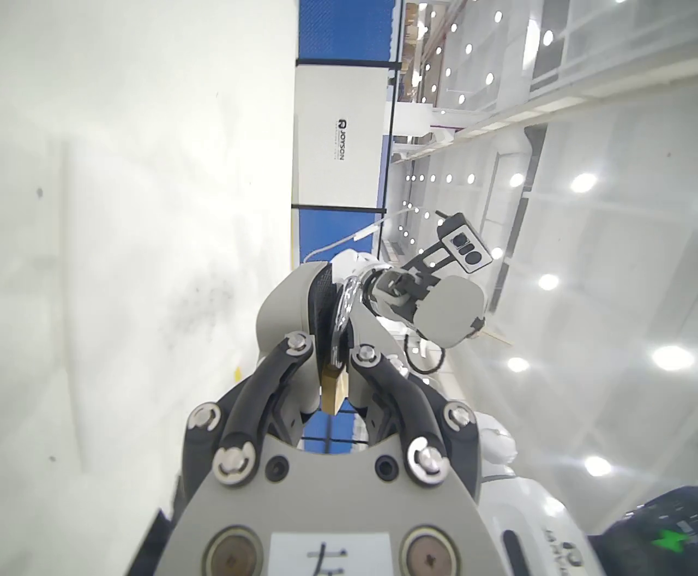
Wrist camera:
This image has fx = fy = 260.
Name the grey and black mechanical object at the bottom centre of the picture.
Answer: It is a two-fingered robot gripper.
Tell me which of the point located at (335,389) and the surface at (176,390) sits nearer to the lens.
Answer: the point located at (335,389)
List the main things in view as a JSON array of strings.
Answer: ["robot gripper", "white surface", "ceiling lights", "blue and white panels", "another robot arm", "black item with a green star"]
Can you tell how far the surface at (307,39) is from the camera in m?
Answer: 2.45 meters
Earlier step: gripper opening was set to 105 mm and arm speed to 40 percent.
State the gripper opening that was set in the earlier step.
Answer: The gripper opening was set to 105 mm.
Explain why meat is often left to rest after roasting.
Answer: Resting lets the juices settle back through the meat, so less is lost when it is carved.
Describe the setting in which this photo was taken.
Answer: It was taken in a large indoor hall with a high white ceiling and many bright lights.
